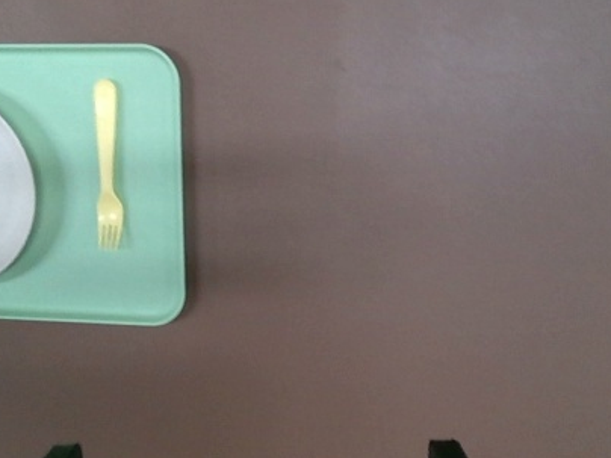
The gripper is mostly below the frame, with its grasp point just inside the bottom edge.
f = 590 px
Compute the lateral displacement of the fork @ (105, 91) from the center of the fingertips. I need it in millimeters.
left: 159 mm
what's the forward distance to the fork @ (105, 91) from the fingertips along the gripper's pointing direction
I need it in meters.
0.391 m
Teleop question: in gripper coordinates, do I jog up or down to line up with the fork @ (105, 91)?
up
